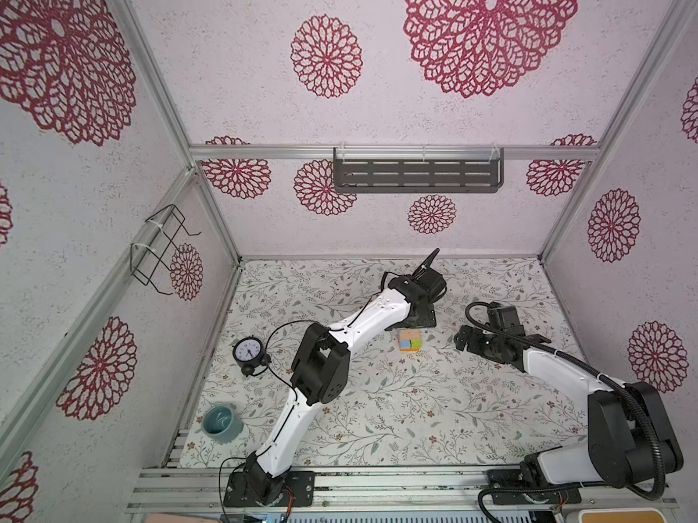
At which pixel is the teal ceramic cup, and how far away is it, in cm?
(220, 421), 84.2 cm
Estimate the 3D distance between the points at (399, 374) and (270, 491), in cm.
43.1
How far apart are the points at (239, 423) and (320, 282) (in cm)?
51.6
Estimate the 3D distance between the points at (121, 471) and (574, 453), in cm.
92.5
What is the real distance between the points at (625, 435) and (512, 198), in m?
0.841
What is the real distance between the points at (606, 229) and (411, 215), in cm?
59.4
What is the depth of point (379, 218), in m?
1.160
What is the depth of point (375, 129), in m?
0.914
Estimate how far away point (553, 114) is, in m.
0.886
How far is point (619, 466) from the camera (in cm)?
44.1
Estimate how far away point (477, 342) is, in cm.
83.3
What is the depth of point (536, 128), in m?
0.918
